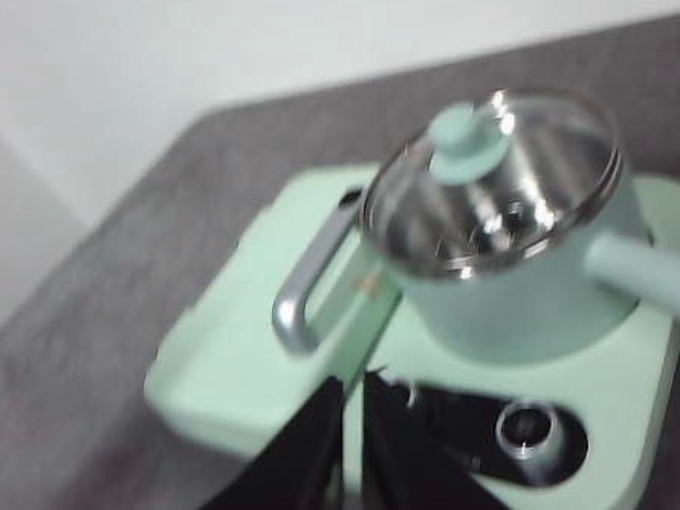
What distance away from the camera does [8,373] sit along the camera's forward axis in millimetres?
817

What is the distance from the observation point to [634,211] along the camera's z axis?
1.234ft

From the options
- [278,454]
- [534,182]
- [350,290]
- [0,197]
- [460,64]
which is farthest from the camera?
[0,197]

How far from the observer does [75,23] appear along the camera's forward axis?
1.15 m

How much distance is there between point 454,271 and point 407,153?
10.8cm

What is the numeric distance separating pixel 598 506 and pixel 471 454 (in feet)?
0.23

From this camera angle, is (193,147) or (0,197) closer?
(193,147)

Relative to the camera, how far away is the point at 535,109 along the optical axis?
0.42 m

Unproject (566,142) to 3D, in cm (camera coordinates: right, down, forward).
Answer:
(13.4, -6.7, 40.5)

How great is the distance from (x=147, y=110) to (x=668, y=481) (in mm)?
1082

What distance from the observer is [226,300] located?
543 mm

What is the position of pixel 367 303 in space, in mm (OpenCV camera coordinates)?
(19, 33, 470)

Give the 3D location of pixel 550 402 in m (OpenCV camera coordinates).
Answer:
(0.116, 0.081, 0.380)

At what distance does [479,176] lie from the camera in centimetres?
36.7

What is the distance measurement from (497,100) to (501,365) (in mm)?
168

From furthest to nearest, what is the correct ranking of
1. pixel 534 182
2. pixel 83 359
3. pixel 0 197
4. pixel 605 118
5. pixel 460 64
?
pixel 0 197 > pixel 460 64 > pixel 83 359 > pixel 534 182 > pixel 605 118

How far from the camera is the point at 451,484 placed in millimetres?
85

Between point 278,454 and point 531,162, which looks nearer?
point 278,454

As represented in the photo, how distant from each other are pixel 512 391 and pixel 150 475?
1.083 feet

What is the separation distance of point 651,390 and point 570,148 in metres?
0.14

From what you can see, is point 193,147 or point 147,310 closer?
point 147,310

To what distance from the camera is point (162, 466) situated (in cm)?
57.9

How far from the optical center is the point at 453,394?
41.2cm
